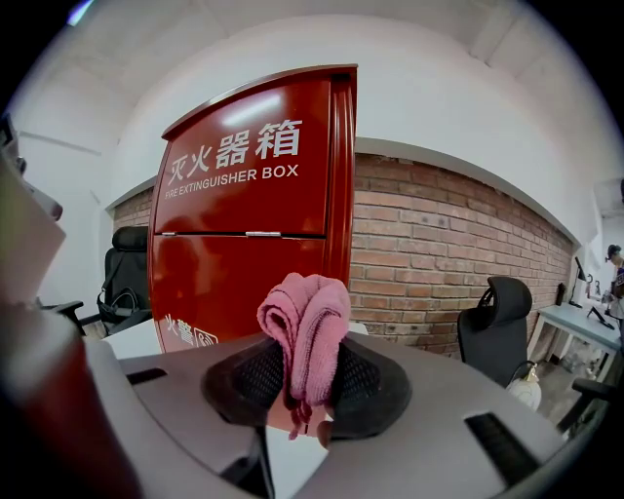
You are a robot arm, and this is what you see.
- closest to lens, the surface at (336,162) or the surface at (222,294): The surface at (336,162)
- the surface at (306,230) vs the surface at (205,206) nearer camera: The surface at (306,230)
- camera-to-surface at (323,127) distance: 4.5 in
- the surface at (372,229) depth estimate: 21.3 in
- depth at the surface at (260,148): 5.0 in
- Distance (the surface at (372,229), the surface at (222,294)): 21.4 in
